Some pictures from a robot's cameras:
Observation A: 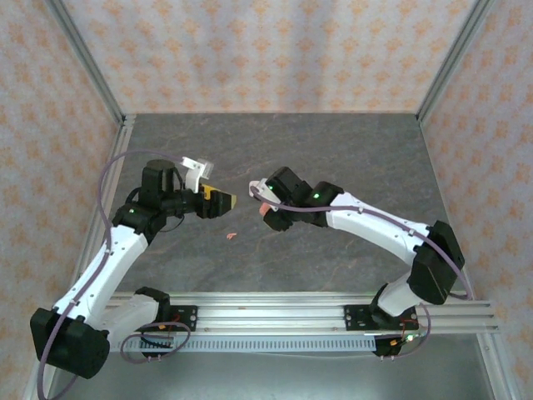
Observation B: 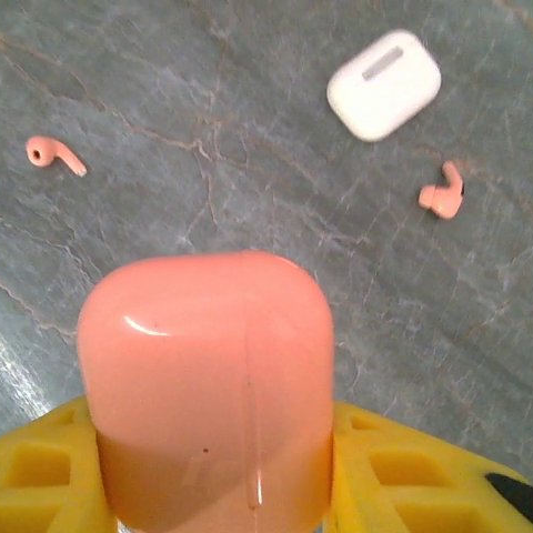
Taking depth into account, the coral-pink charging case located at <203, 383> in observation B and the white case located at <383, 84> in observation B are 21.5 centimeters apart.
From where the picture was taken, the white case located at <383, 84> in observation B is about 22.8 centimeters away.
